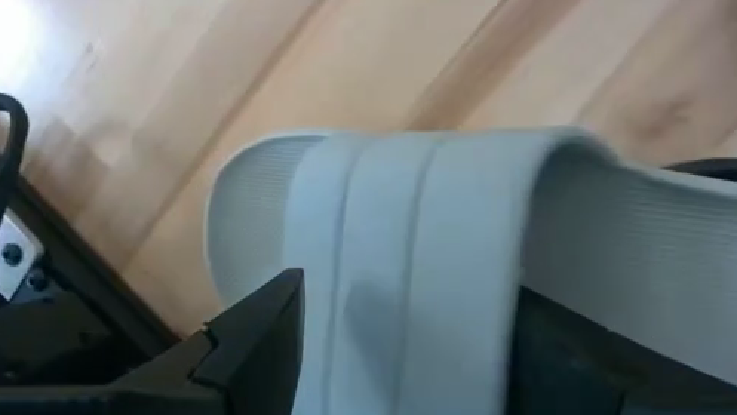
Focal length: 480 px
[INFO] lens-to-pixel (214,11) distance: 0.19 m
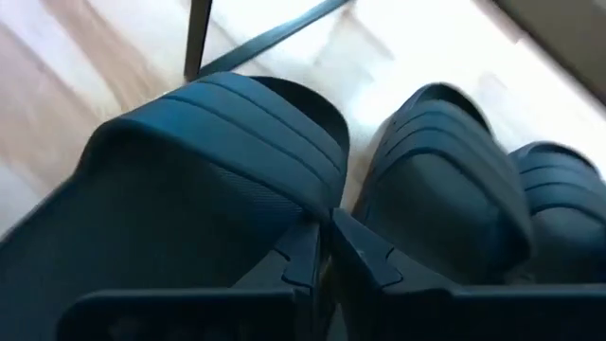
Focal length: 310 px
[INFO] lens-to-pixel (105,57) distance: 0.19 m
